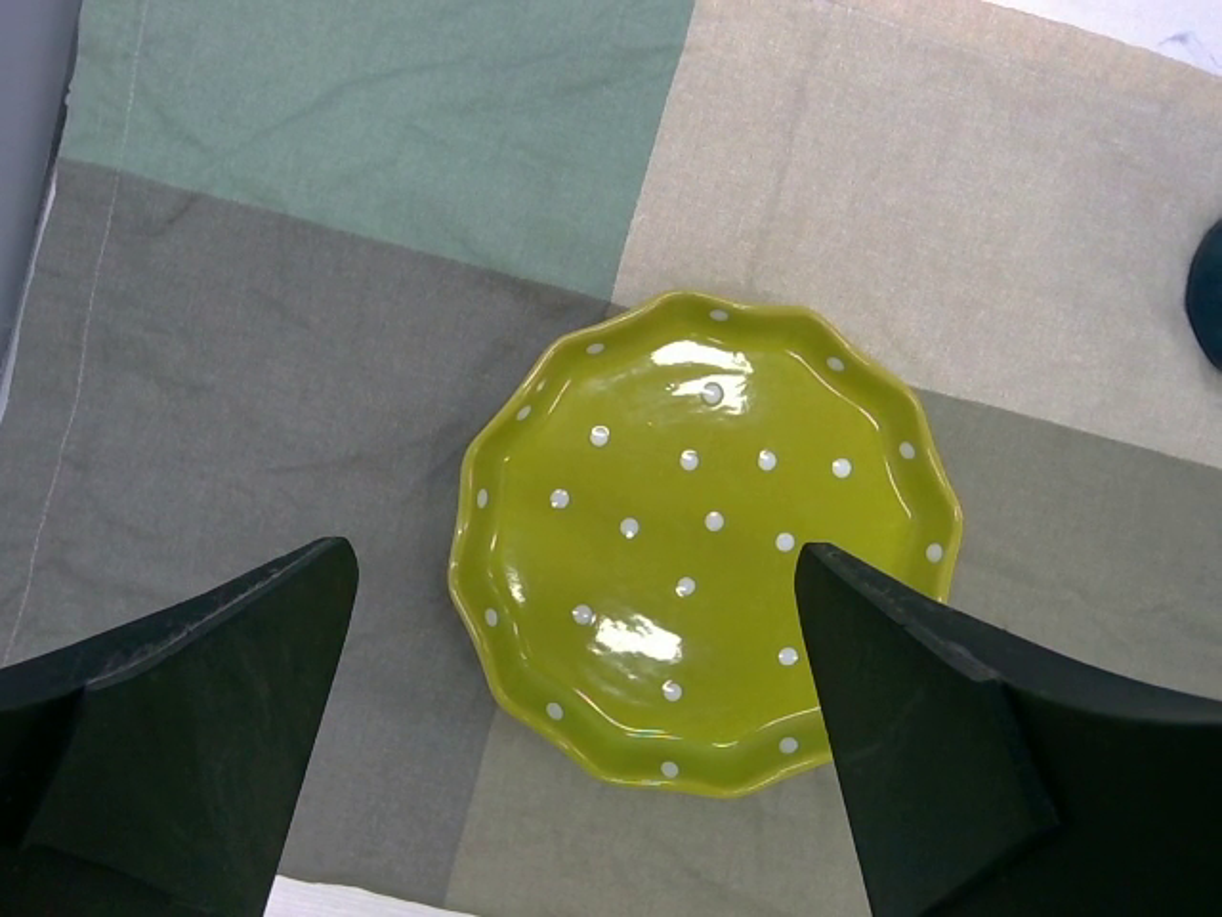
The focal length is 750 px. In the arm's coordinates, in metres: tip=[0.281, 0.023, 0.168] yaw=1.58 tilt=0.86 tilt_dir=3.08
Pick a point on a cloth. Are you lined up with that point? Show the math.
Cloth: pixel (333, 218)
Where the gripper would land if it went straight down: (564, 503)
Gap right in the image ≈ -0.089 m
Gap up in the image ≈ 0.110 m
Image right, in the arm's axes = (cos(yaw), sin(yaw)) = (cos(1.58), sin(1.58)) = (-0.009, 1.000)
Image up, in the arm's axes = (-sin(yaw), cos(yaw)) = (-1.000, -0.009)
Move = gap right × image right + gap up × image up = -0.089 × (-0.009, 1.000) + 0.110 × (-1.000, -0.009) = (-0.109, -0.090) m
Goal = tip + move = (0.281, 0.023) + (-0.109, -0.090) = (0.172, -0.067) m
Distance to move = √((-0.109)² + (-0.090)²) = 0.141 m
Lined up (within 0.02 m)? 0.141 ≥ 0.02, so no
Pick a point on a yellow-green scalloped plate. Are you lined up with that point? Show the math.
Yellow-green scalloped plate: pixel (690, 438)
Where the gripper would land if it went straight down: (564, 503)
Gap right in the image ≈ 0.048 m
Gap up in the image ≈ 0.026 m
Image right, in the arm's axes = (cos(yaw), sin(yaw)) = (cos(1.58), sin(1.58)) = (-0.009, 1.000)
Image up, in the arm's axes = (-sin(yaw), cos(yaw)) = (-1.000, -0.009)
Move = gap right × image right + gap up × image up = 0.048 × (-0.009, 1.000) + 0.026 × (-1.000, -0.009) = (-0.026, 0.048) m
Goal = tip + move = (0.281, 0.023) + (-0.026, 0.048) = (0.255, 0.071) m
Distance to move = √((-0.026)² + 0.048²) = 0.055 m
Lined up (within 0.02 m)? 0.055 ≥ 0.02, so no
